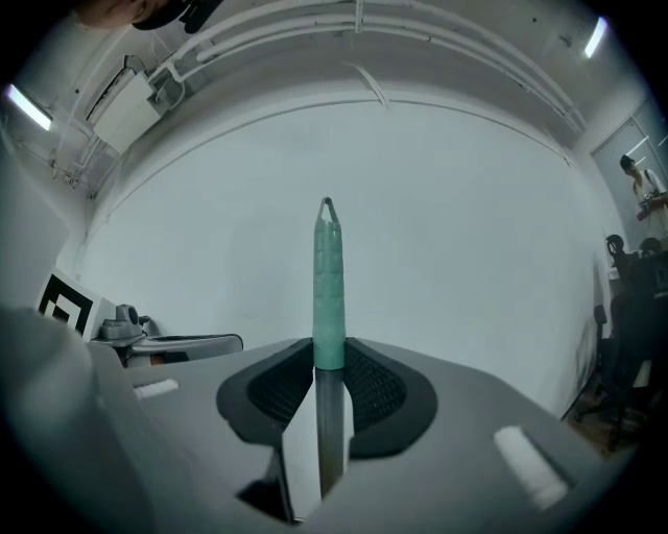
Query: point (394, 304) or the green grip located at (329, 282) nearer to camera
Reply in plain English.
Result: The nearer one is the green grip located at (329, 282).
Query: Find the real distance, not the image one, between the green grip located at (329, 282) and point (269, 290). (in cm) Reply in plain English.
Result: About 39.7 centimeters apart.
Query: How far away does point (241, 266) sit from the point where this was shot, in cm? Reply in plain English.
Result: I'd estimate 47.2 centimeters.
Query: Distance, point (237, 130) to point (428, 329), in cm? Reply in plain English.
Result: Around 124.7 centimeters.
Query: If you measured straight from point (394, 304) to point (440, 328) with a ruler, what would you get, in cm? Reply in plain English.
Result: My estimate is 16.6 centimeters.
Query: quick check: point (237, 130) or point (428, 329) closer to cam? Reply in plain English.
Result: Point (428, 329) is closer.
